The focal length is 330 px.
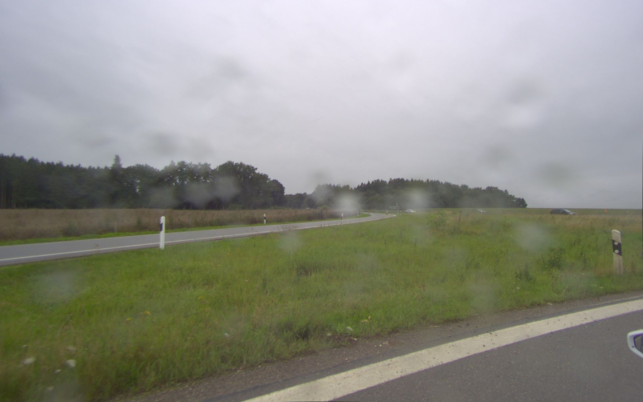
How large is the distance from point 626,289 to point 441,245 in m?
4.50

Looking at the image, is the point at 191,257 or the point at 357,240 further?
the point at 357,240

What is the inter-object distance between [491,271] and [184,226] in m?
18.6

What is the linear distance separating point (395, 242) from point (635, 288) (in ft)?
19.7

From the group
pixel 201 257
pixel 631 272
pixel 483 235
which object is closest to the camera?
pixel 631 272

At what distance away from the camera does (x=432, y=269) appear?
24.7 ft

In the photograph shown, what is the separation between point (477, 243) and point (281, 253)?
6.49m

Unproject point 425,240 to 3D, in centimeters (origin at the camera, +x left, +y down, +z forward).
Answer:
(-356, 123, 1155)

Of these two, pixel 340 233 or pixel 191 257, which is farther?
pixel 340 233

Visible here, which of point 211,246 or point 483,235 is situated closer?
point 211,246

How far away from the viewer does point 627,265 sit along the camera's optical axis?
6660 millimetres

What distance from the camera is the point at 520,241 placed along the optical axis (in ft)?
36.6

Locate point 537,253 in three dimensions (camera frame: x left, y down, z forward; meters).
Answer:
(-5.76, 1.30, 8.90)

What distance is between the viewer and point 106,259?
8.23 metres

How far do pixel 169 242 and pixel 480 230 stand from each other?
1244cm

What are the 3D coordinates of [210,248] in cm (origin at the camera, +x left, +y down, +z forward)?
(354, 136, 1027)

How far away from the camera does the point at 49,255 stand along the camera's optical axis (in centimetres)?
849

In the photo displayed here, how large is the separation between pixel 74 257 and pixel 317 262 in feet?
20.0

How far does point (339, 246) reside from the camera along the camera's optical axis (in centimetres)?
980

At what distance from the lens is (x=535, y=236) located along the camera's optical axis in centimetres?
1175

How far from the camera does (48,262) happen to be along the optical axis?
761 cm

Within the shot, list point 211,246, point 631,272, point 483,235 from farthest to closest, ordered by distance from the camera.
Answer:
point 483,235 > point 211,246 > point 631,272

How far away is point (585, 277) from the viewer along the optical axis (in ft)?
20.0
